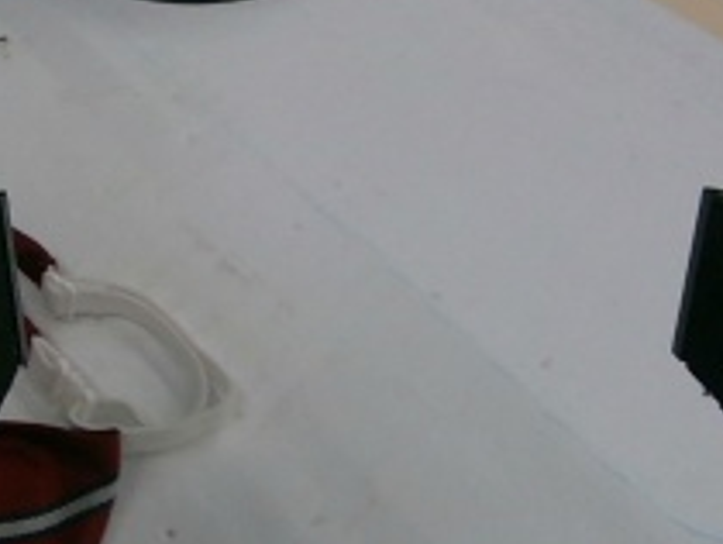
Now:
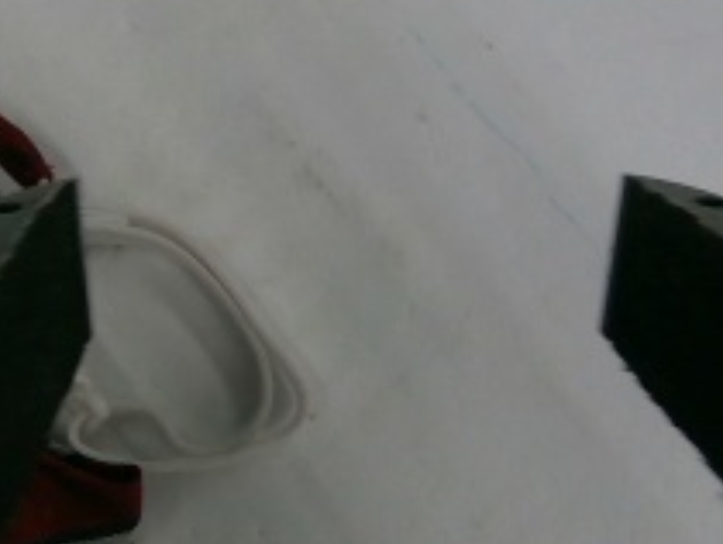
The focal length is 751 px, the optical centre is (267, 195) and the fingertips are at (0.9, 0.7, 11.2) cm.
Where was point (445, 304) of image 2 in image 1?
[325, 338]
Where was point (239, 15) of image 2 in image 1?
[174, 178]
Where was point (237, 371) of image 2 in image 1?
[183, 389]
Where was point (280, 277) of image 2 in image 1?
[212, 326]
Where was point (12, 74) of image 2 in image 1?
[28, 217]
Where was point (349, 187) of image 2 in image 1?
[253, 270]
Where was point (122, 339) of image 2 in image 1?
[102, 373]
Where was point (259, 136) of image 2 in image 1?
[191, 244]
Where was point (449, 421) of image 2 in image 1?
[337, 413]
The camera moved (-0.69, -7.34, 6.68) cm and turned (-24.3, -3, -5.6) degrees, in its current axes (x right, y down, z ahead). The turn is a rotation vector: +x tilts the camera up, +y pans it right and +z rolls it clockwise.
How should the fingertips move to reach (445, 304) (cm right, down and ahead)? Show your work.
Match in image 1: (325, 338)
Lens distortion: small
Without the rotation = (325, 338) rotated by (24.3, 3, 5.6) degrees = (367, 22)
Shift in y = 22 - 304 = -282 px
Pixels from centre = 22 - 195 = -173 px
Depth = (focal length * move down - pixels from centre * move ahead) / shift = (751 * (-7.34) - (-173) * 6.68) / (-282) = (-5512.34 - (-1155.64)) / (-282) = -4356.7 / (-282) = 15.4 cm
Right of the camera = (x - centre x) * depth / focal length = (445 - 267) * 15.4 / 751 = 3.7 cm
Down from the camera = (y - centre y) * depth / focal length = (304 - 195) * 15.4 / 751 = 2.2 cm
From the fingertips = (right, down, depth) - fingertips = (3.7, 2.2, 15.4) - (0.9, 0.7, 11.2) = (2.8, 1.5, 4.2) cm
Between the fingers? no
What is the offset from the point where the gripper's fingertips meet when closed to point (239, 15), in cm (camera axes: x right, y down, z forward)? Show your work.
Match in image 1: (174, 178)
Lens distortion: small
Without the rotation = (174, 178) rotated by (24.3, 3, 5.6) degrees = (225, -172)
Shift in y = -172 - 15 = -187 px
Pixels from centre = -172 - 195 = -367 px
Depth = (focal length * move down - pixels from centre * move ahead) / shift = (751 * (-7.34) - (-367) * 6.68) / (-187) = (-5512.34 - (-2451.56)) / (-187) = -3060.78 / (-187) = 16.4 cm
Right of the camera = (x - centre x) * depth / focal length = (239 - 267) * 16.4 / 751 = -0.6 cm
Down from the camera = (y - centre y) * depth / focal length = (15 - 195) * 16.4 / 751 = -3.9 cm
From the fingertips = (right, down, depth) - fingertips = (-0.6, -3.9, 16.4) - (0.9, 0.7, 11.2) = (-1.5, -4.6, 5.2) cm
Between the fingers? no
